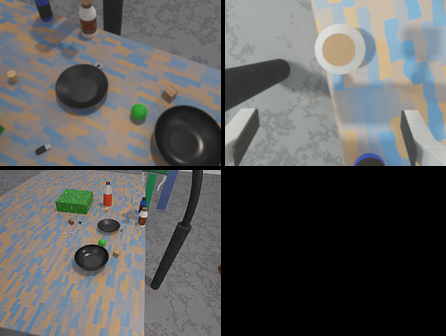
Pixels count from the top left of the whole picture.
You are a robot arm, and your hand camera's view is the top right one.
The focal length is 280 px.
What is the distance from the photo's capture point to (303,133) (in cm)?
116.1

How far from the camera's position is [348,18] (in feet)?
1.200

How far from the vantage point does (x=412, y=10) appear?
360mm

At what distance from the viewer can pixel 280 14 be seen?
110.2 cm

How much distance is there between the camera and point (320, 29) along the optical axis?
37.0 centimetres

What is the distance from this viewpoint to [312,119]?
1.152 metres

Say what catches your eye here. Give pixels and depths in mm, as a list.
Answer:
- bottle (340, 49): 250 mm

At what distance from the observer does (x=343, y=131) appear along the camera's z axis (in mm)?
387

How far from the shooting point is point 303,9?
109.5 cm
